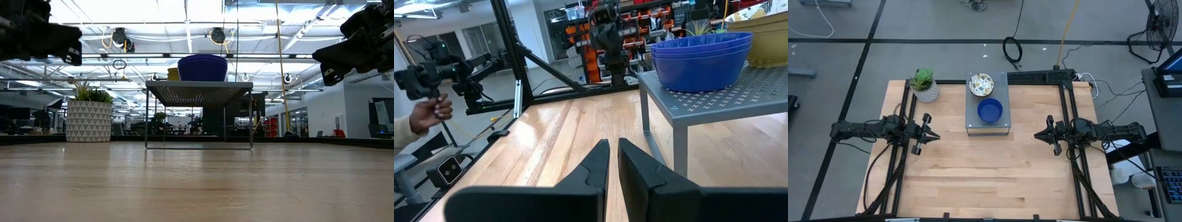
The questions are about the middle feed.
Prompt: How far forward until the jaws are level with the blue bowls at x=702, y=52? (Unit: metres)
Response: 0.127 metres from the fingertips.

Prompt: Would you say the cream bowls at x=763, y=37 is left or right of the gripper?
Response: Right.

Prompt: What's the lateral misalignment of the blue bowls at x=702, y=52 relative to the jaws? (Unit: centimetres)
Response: For the blue bowls at x=702, y=52: 10.9 centimetres right.

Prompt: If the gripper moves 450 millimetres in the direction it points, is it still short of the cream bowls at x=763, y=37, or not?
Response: nope

